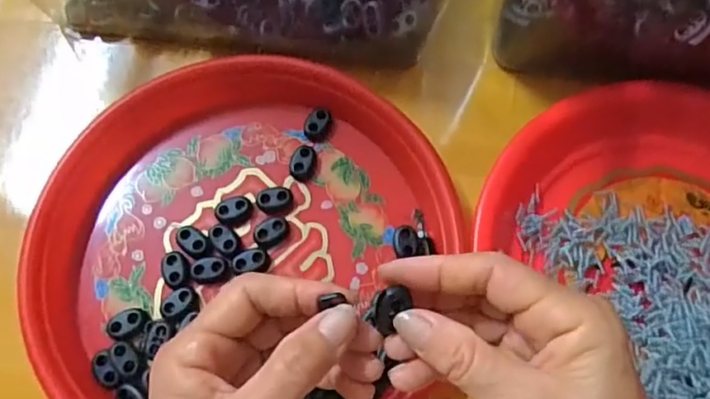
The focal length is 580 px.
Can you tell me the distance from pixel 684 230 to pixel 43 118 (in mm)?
438

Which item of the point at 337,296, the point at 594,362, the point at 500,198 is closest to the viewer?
the point at 594,362

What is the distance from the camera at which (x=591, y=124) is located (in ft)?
1.167

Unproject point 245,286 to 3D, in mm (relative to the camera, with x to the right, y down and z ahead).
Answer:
(-45, 36, 241)

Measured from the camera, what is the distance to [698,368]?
0.312 metres

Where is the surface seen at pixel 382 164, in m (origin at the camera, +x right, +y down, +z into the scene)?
(0.017, -0.022, 0.366)

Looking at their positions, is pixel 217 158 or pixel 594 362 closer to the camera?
pixel 594 362

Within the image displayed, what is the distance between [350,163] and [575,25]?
0.157 meters

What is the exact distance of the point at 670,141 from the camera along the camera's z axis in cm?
36.1

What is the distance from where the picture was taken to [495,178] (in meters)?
0.341

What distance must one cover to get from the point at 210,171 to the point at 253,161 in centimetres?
2.7

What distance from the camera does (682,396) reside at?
0.313m

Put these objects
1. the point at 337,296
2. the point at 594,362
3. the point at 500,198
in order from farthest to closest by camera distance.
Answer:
the point at 500,198
the point at 337,296
the point at 594,362

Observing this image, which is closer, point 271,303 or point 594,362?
point 594,362

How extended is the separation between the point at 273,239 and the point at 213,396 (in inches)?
5.27

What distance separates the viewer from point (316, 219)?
1.161 ft

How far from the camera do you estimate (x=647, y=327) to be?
327mm

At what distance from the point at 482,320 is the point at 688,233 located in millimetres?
175

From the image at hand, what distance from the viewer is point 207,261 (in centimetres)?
33.9

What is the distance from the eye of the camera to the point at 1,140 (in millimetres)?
403

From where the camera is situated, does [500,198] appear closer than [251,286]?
No

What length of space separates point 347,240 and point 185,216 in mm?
100

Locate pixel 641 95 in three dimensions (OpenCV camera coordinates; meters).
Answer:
(0.173, -0.063, 0.350)
